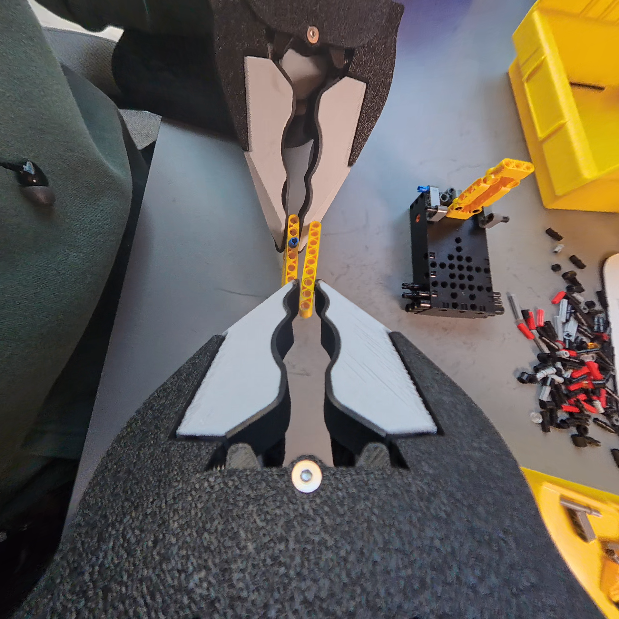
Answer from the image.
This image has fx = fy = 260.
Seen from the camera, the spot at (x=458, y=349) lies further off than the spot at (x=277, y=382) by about 0.15 m.
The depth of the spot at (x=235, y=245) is 0.21 m.
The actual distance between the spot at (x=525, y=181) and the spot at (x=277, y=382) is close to 0.35 m.
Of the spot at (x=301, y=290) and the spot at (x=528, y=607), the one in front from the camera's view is the spot at (x=528, y=607).
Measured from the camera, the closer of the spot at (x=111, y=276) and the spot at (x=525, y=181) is the spot at (x=111, y=276).
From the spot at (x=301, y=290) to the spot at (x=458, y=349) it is 0.16 m.
